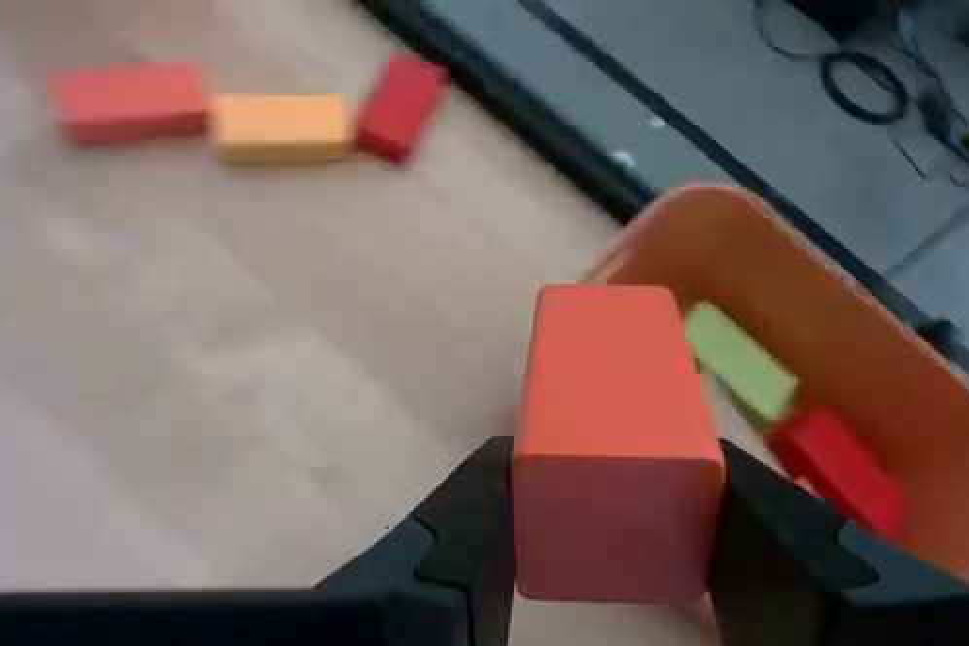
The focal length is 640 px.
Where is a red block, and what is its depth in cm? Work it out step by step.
Position in the image: (611, 438)
Opposite edges: (515, 441), (719, 447)
Apparent size = √((719 - 515)² + (447 - 441)²) = 204 px
True size ≈ 2.8 cm
Distance = focal length · true size / apparent size = 640 · 2.8 / 204 = 8.8 cm
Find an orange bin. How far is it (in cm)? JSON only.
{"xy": [896, 390], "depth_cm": 29.8}
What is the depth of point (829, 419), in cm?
30.2
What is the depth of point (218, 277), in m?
0.28
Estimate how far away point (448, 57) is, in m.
0.35
